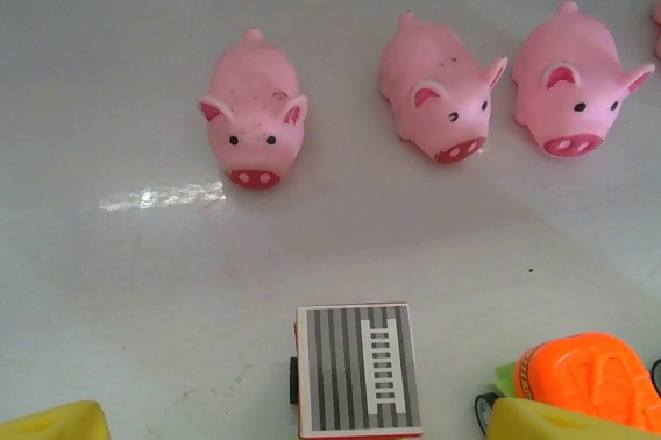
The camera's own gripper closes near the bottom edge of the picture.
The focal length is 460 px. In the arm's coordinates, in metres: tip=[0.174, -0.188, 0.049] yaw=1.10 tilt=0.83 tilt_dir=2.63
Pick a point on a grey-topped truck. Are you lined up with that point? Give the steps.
Grey-topped truck: at (357, 421)
Where the gripper would land, going straight down: (296, 423)
Offset right in the picture ~ 0.013 m
Offset up in the picture ~ 0.000 m
Picture right, in the arm's axes = (cos(yaw), sin(yaw)) = (cos(1.10), sin(1.10)) = (0.454, 0.891)
Picture up, in the arm's axes = (-sin(yaw), cos(yaw)) = (-0.891, 0.454)
Move = offset right * picture right + offset up * picture up = 0.013 * (0.454, 0.891) + 0.000 * (-0.891, 0.454) = (0.006, 0.012) m
Target = tip + move = (0.174, -0.188) + (0.006, 0.012) = (0.180, -0.176) m
Length of the move = sqrt(0.006**2 + 0.012**2) = 0.013 m
Lined up (within 0.02 m)? 0.013 < 0.02, so yes
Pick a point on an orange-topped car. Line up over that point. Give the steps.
Orange-topped car: at (585, 380)
Where the gripper would land, going straight down: (296, 423)
Offset right in the picture ~ 0.063 m
Offset up in the picture ~ 0.008 m
Picture right, in the arm's axes = (cos(yaw), sin(yaw)) = (cos(1.10), sin(1.10)) = (0.454, 0.891)
Picture up, in the arm's axes = (-sin(yaw), cos(yaw)) = (-0.891, 0.454)
Move = offset right * picture right + offset up * picture up = 0.063 * (0.454, 0.891) + 0.008 * (-0.891, 0.454) = (0.021, 0.060) m
Target = tip + move = (0.174, -0.188) + (0.021, 0.060) = (0.195, -0.128) m
Length of the move = sqrt(0.021**2 + 0.060**2) = 0.064 m
Lined up already (within 0.02 m)? 0.064 >= 0.02, so no
